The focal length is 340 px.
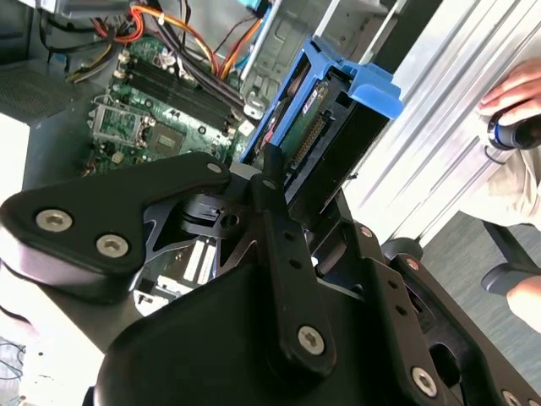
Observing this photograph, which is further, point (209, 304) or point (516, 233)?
point (516, 233)

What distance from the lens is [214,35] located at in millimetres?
405

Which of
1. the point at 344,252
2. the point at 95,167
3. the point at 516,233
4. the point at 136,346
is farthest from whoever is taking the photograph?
the point at 516,233

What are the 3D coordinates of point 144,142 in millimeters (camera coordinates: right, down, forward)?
(-171, -80, 457)

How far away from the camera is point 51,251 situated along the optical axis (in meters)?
0.062

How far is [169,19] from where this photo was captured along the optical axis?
30.4 cm

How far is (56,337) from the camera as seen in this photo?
0.219 feet

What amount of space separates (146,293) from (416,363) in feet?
1.213

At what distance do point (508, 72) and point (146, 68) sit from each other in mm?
447

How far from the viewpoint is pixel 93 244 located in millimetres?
67

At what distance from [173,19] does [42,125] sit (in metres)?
0.164

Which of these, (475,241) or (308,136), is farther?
(475,241)

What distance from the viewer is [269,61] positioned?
409 mm

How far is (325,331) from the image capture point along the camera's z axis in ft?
0.224

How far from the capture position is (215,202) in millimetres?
108

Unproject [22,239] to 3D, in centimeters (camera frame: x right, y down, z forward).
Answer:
(-4.5, 0.7, 6.1)

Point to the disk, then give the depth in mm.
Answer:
[325, 126], 129 mm

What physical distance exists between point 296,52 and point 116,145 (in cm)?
27.3
